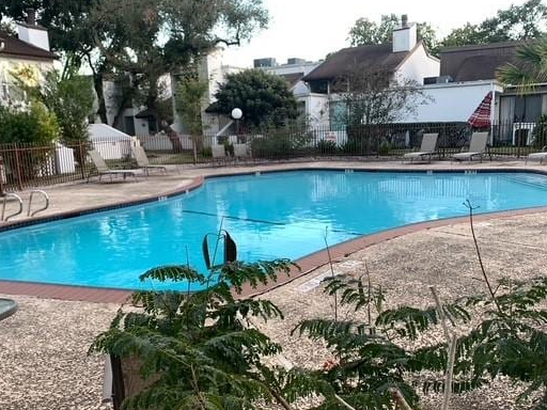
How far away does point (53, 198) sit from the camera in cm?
1431

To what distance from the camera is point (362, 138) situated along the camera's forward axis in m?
23.5

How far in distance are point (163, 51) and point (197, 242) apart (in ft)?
74.1

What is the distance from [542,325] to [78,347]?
3.69 metres

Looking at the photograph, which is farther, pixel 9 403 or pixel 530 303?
pixel 9 403

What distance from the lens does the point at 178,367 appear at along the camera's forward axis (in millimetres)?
1395

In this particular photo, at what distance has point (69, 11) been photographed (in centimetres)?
3248

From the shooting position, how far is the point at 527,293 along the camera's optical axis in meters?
1.90

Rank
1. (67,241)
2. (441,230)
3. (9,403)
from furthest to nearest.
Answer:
(67,241), (441,230), (9,403)

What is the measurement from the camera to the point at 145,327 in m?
1.71

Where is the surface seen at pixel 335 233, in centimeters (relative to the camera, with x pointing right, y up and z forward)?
(131, -60, 1075)

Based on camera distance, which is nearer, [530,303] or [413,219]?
[530,303]

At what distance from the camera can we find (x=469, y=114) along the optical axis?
83.7 feet

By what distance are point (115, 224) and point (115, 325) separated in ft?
34.6

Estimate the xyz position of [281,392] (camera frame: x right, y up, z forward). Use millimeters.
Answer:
(26, -614, 1658)

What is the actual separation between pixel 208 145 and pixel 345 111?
7640 mm

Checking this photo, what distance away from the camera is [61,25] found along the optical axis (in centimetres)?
3311

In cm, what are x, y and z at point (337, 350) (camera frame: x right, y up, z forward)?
(22, -51, 177)

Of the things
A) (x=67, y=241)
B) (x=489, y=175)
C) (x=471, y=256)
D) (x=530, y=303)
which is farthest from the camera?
(x=489, y=175)

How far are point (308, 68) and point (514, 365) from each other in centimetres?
4180

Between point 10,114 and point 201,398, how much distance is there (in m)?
18.1

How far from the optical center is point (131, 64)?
30.7 meters

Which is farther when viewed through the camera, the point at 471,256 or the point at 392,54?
the point at 392,54
